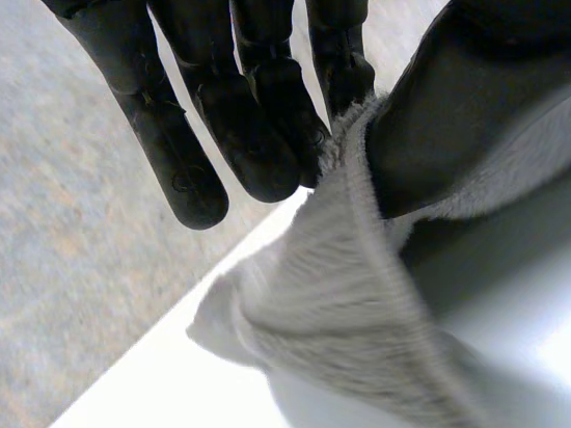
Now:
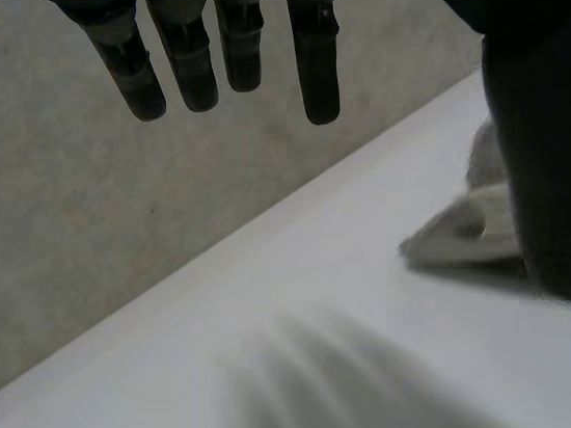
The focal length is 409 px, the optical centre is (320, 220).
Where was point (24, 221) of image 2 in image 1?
[13, 252]
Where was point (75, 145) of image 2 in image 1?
[59, 154]
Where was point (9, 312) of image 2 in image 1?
[12, 362]
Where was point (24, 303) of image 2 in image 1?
[29, 350]
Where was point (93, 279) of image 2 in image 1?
[106, 308]
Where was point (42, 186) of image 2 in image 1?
[28, 207]
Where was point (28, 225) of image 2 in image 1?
[19, 256]
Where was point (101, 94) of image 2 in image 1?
[80, 90]
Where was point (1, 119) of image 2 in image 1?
out of view
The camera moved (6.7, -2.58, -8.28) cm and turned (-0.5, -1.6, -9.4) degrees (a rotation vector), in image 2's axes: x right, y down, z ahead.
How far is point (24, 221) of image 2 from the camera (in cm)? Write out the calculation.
In image 1: (13, 252)
Lens distortion: small
With the camera's turn undone = (13, 252) rotated by (0.5, 1.6, 9.4) degrees = (30, 199)
Disparity in y = 199 − 221 = -22 px
Pixels from centre = 199 − 220 = -21 px
Depth = (focal length × move down − pixels from centre × move ahead) / disparity = (409 × (-2.58) − (-21) × (-8.28)) / (-22) = (-1055.22 − 173.88) / (-22) = -1229.1 / (-22) = 55.9 cm
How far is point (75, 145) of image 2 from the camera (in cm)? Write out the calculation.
In image 1: (59, 154)
Lens distortion: small
With the camera's turn undone = (59, 154) rotated by (0.5, 1.6, 9.4) degrees = (89, 111)
Disparity in y = 111 − 145 = -34 px
Pixels from centre = 111 − 220 = -109 px
Depth = (focal length × move down − pixels from centre × move ahead) / disparity = (409 × (-2.58) − (-109) × (-8.28)) / (-34) = (-1055.22 − 902.52) / (-34) = -1957.74 / (-34) = 57.6 cm
